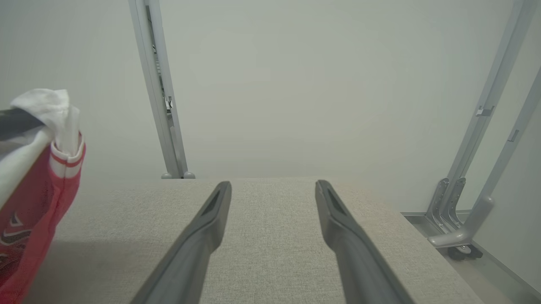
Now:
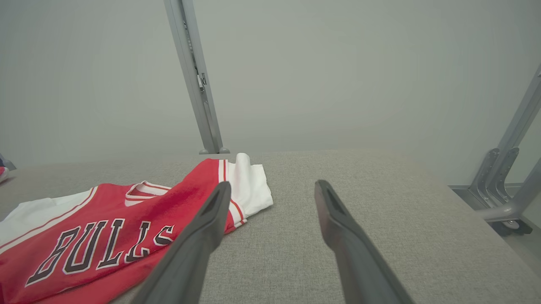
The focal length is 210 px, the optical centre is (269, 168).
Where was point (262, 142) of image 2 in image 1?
[229, 168]
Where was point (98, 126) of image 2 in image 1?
hidden
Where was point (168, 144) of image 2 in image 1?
[128, 166]
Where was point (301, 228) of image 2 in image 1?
[256, 261]
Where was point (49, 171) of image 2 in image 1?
out of view
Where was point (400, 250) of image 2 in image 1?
hidden
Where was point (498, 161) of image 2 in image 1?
[449, 190]
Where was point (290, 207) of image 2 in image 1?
[247, 238]
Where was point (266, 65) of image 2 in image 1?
[235, 93]
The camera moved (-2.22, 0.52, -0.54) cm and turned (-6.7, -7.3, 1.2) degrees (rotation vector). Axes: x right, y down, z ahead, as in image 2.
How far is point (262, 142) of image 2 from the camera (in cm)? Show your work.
In image 1: (229, 168)
Lens distortion: small
Without the rotation = (229, 168) rotated by (6.7, 7.3, -1.2) degrees = (256, 144)
Disparity in x = 256 - 262 = -6 px, too small to triangulate
Estimated depth ~ 77.0 cm
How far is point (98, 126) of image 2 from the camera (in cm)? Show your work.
In image 1: hidden, so can't triangulate
Estimated depth ~ 77.0 cm
